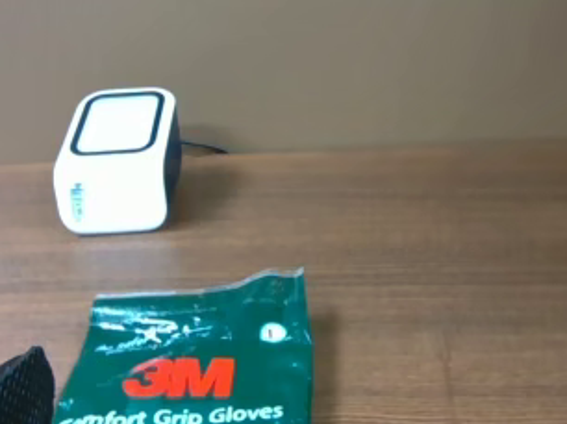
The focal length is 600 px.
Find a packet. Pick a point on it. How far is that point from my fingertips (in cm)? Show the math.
Where the fingertips would meet: at (341, 385), depth ≈ 9.5 cm
Packet: at (182, 423), depth ≈ 29.4 cm
Ahead = object depth - fingertip depth = 29.4 - 9.5 = 19.9 cm
Right of the fingertips ≈ -7.9 cm
Down from the fingertips ≈ 9.3 cm
Distance = sqrt(ahead^2 + right^2 + down^2) = sqrt(19.9^2 + (-7.9)^2 + 9.3^2) = 23.3 cm
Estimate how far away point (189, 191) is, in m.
0.560
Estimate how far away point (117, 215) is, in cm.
48.7
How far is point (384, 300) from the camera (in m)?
0.404
